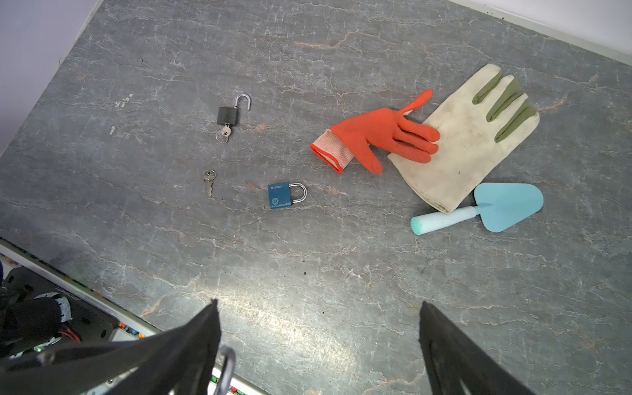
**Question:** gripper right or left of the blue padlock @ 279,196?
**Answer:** Right.

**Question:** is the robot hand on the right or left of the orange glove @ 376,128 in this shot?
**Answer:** Left.

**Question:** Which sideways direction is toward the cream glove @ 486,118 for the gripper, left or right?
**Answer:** Right.

